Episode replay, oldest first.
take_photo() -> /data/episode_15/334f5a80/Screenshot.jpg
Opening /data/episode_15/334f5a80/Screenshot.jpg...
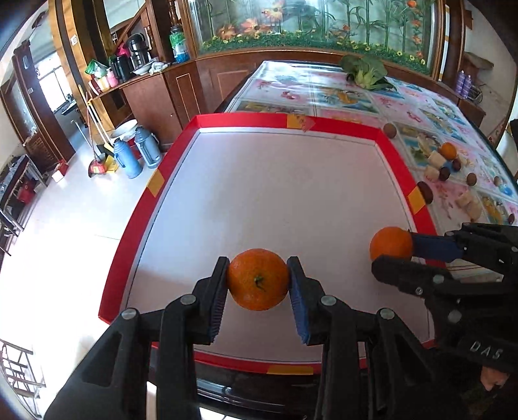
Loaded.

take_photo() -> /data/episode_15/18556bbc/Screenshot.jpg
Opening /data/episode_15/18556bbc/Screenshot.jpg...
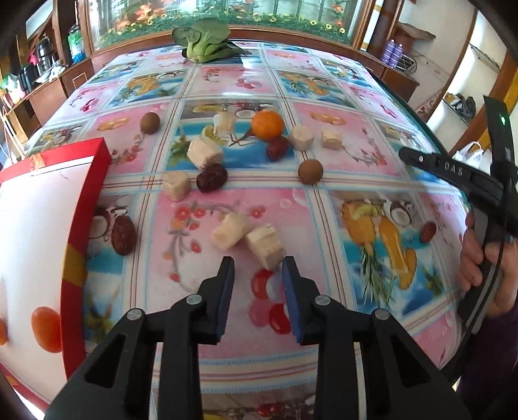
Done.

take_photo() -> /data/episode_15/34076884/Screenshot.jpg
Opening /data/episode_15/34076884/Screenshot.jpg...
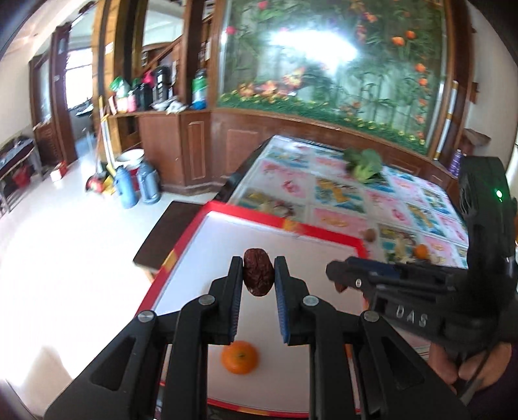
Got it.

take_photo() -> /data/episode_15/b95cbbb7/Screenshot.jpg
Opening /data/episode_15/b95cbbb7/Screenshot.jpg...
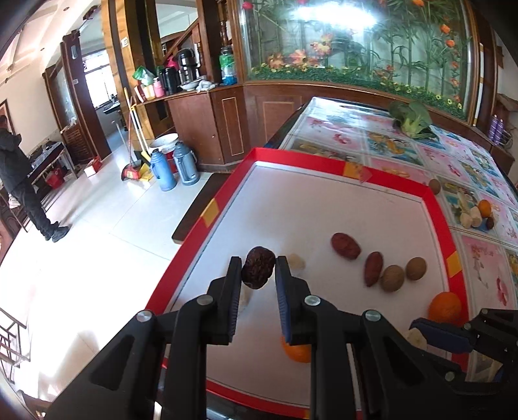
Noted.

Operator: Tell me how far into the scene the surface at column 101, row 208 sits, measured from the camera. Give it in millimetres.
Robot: Maybe 1513 millimeters.
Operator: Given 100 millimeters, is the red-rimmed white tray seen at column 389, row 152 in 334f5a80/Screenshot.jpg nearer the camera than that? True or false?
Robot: false
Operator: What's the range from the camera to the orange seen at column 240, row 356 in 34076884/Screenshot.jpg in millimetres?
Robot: Depth: 137 millimeters.
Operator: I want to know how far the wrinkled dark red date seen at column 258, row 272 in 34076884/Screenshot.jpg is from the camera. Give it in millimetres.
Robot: Estimated at 106 millimeters.
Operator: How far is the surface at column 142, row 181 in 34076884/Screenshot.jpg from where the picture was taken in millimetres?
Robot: Close to 1370 millimeters.
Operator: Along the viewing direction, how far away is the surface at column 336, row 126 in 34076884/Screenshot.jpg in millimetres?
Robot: I'd say 1215 millimeters.
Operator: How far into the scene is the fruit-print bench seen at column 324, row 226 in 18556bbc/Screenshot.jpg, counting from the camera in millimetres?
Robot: The fruit-print bench seen at column 324, row 226 in 18556bbc/Screenshot.jpg sits about 152 millimeters away.
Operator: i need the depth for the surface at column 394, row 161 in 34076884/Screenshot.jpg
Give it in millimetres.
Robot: About 1231 millimeters from the camera.
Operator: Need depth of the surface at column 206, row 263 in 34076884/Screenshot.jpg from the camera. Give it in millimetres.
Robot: I'd estimate 248 millimeters.
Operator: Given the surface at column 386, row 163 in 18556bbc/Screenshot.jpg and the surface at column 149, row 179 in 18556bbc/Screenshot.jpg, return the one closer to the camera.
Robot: It looks like the surface at column 149, row 179 in 18556bbc/Screenshot.jpg is nearer.
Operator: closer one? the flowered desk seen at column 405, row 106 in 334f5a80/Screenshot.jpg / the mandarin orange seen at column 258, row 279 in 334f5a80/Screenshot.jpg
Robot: The mandarin orange is the nearer one.
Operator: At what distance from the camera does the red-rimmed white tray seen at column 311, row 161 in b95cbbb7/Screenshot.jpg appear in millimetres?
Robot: That's 250 millimeters.
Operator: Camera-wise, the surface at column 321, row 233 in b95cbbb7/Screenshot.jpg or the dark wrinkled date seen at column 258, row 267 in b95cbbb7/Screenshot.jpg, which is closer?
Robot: It looks like the dark wrinkled date seen at column 258, row 267 in b95cbbb7/Screenshot.jpg is nearer.
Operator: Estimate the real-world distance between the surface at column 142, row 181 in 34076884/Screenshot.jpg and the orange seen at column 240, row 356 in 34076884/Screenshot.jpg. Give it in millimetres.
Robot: My estimate is 1570 millimeters.
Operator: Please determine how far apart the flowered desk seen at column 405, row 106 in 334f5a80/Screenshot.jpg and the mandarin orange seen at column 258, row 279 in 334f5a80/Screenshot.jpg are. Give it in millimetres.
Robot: roughly 523 millimeters
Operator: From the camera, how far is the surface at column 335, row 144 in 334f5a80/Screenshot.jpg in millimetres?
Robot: Approximately 236 millimeters.
